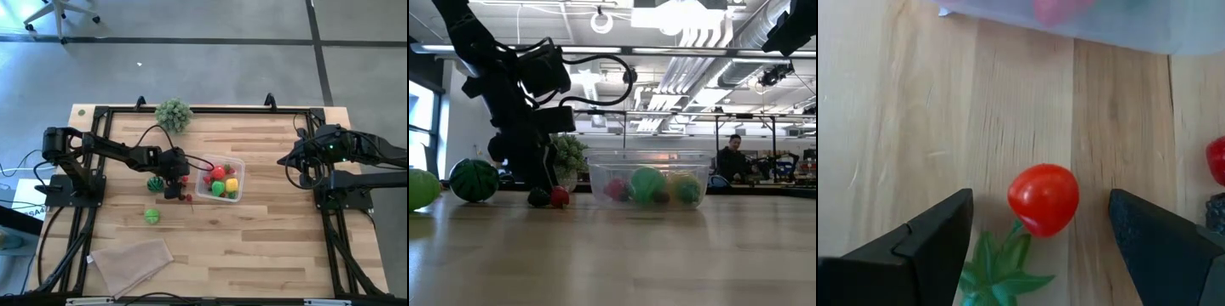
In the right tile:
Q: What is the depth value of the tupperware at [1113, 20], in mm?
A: 127 mm
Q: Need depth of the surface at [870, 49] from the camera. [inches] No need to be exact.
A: 5 in
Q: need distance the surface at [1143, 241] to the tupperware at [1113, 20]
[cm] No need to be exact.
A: 10 cm
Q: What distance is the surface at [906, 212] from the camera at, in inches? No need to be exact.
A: 4 in
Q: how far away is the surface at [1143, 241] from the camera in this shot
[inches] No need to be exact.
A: 3 in
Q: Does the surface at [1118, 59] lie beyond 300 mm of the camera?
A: no
